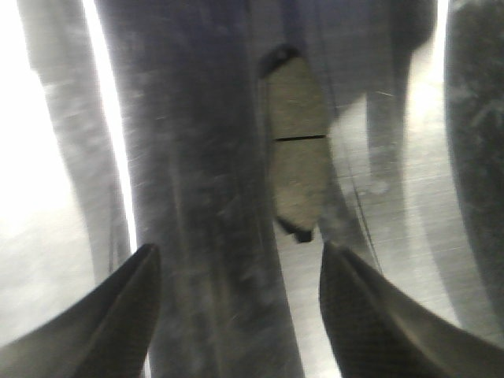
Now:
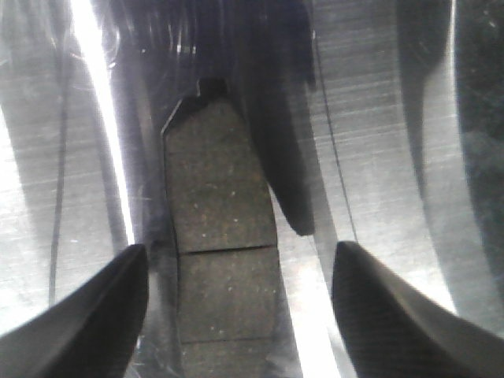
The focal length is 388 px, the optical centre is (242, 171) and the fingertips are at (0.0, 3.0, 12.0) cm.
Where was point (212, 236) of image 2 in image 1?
[292, 128]
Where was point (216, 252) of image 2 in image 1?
[294, 139]
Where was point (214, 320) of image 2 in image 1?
[293, 177]
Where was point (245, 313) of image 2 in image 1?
[310, 173]
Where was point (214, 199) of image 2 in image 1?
[293, 108]
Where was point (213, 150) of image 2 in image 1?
[293, 81]
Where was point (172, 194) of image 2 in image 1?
[269, 104]
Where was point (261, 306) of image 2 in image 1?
[320, 170]
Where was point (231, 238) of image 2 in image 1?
[303, 130]
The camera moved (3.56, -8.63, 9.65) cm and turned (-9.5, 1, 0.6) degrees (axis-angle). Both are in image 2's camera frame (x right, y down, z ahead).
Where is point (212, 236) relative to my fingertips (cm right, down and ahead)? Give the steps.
Match in image 1: (292, 128)
Lens distortion: small
Corrected for the turn = (292, 128) rotated by (9.5, -1, -0.6) degrees = (286, 61)
Disparity in y = 61 - 236 = -175 px
Pixels from centre = 61 - 171 = -110 px
Depth = (focal length × move down - pixels from centre × move ahead) / disparity = (388 × (-8.63) - (-110) × 9.65) / (-175) = (-3348.44 - (-1061.5)) / (-175) = -2286.94 / (-175) = 13.1 cm
Right of the camera = (x - centre x) × depth / focal length = (212 - 242) × 13.1 / 388 = -1.0 cm
Down from the camera = (y - centre y) × depth / focal length = (236 - 171) × 13.1 / 388 = 2.2 cm
Offset = (right, down, depth) - fingertips = (-1.0, 2.2, 13.1) - (0.0, 3.0, 12.0) = (-1.0, -0.8, 1.1) cm
If I closed now, would that point be between the fingertips? maybe
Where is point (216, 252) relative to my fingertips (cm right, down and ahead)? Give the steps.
Match in image 1: (294, 139)
Lens distortion: small
Corrected for the turn = (294, 139) rotated by (9.5, -1, -0.6) degrees = (288, 72)
Disparity in y = 72 - 252 = -180 px
Pixels from centre = 72 - 171 = -99 px
Depth = (focal length × move down - pixels from centre × move ahead) / disparity = (388 × (-8.63) - (-99) × 9.65) / (-180) = (-3348.44 - (-955.35)) / (-180) = -2393.09 / (-180) = 13.3 cm
Right of the camera = (x - centre x) × depth / focal length = (216 - 242) × 13.3 / 388 = -0.9 cm
Down from the camera = (y - centre y) × depth / focal length = (252 - 171) × 13.3 / 388 = 2.8 cm
Offset = (right, down, depth) - fingertips = (-0.9, 2.8, 13.3) - (0.0, 3.0, 12.0) = (-0.9, -0.2, 1.3) cm
If I closed now, would that point be between the fingertips? maybe
